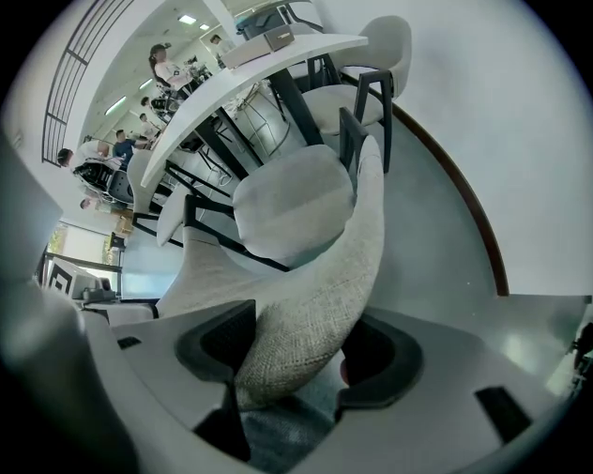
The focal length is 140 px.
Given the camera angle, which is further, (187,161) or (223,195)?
(187,161)

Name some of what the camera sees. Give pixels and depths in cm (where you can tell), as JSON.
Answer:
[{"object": "backrest", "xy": [326, 279]}, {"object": "seat", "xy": [292, 201], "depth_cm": 44.8}, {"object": "table", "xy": [250, 83]}]

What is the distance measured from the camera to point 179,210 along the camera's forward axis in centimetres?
69.1

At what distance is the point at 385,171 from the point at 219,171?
1.52m

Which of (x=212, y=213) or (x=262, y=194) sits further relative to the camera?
(x=212, y=213)

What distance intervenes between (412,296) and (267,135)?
1.67 metres

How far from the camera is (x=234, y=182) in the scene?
1192 millimetres

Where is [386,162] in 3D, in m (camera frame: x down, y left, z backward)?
(-0.422, -0.510, -0.673)

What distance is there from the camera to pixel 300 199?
0.44m

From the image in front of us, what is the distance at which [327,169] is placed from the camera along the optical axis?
42.9cm

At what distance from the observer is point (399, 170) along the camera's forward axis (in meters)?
0.74

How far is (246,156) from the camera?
47.94 inches

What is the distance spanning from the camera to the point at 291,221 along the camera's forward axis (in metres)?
0.44

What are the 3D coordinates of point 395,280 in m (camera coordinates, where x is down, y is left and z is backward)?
(0.229, -0.522, -0.644)

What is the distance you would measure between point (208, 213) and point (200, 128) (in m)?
1.04

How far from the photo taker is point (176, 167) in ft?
2.10

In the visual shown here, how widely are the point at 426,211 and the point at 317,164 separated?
71.6cm

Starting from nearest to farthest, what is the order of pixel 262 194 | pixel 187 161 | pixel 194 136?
pixel 262 194 → pixel 194 136 → pixel 187 161
